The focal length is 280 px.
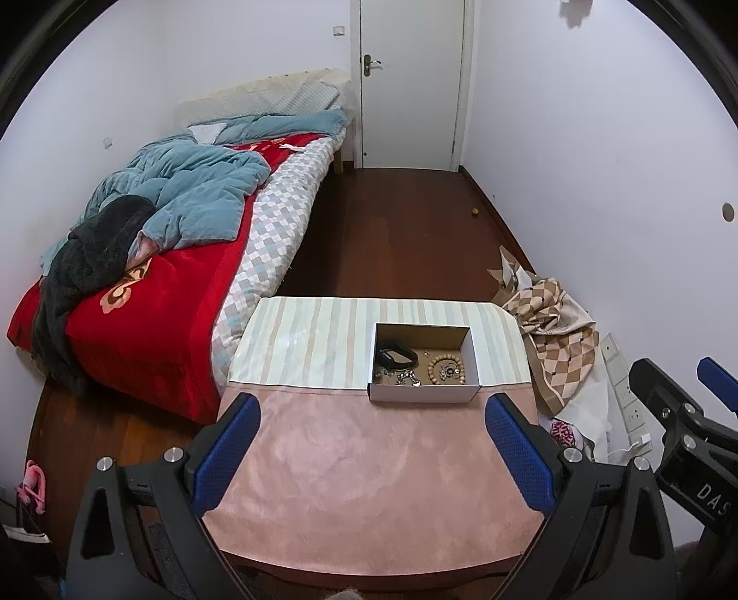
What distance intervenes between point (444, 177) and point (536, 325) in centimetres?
181.2

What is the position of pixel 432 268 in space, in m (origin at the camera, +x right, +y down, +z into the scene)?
(0.305, -0.215, 1.374)

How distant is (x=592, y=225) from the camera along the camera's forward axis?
0.788 meters

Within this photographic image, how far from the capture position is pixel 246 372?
501 millimetres

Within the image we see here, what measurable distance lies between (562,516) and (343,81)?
234.9 centimetres

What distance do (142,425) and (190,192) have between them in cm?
89.6

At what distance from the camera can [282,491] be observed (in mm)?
363

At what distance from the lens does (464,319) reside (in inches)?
23.14

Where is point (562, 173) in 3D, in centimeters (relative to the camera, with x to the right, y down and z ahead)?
(83.2, -60.4, 91.5)

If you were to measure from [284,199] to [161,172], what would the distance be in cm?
59.3

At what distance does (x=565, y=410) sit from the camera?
70.3 centimetres

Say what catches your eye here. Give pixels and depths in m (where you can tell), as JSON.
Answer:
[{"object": "black band", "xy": [396, 357]}, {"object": "wooden bead bracelet", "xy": [443, 369]}, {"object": "small open cardboard box", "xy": [425, 392], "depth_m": 0.432}, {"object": "striped cloth", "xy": [313, 333], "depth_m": 0.566}, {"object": "pink cloth", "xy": [369, 470], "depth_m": 0.392}]

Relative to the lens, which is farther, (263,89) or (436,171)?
(436,171)

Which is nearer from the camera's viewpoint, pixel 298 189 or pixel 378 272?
pixel 298 189

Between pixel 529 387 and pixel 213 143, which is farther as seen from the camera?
pixel 213 143

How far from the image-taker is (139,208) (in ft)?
2.307

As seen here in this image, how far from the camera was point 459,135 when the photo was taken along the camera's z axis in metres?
2.000

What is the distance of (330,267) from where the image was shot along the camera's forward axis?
4.496 ft
